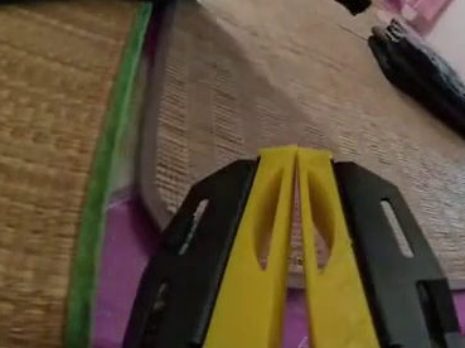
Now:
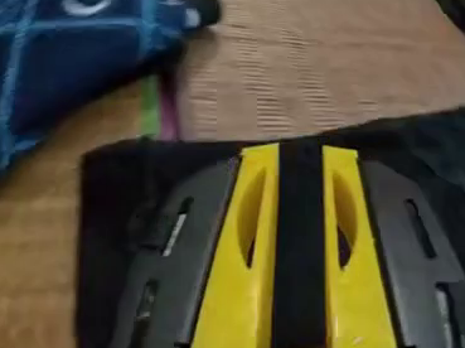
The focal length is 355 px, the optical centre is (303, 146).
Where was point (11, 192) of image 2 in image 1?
[36, 8]
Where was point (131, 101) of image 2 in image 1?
[132, 8]
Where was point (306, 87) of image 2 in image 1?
[251, 54]
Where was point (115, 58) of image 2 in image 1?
out of view
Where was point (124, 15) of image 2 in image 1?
out of view
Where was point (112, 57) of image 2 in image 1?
out of view
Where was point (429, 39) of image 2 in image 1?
[357, 73]
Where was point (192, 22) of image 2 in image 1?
out of view
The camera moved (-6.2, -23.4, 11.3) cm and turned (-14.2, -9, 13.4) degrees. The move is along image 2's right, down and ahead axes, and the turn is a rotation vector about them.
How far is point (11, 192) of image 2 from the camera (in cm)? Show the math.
In image 1: (36, 8)
Lens distortion: too large to triangulate
Depth ≈ 26.6 cm
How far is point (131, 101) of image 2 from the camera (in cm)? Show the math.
In image 1: (132, 8)
Lens distortion: too large to triangulate
Depth ≈ 37.6 cm
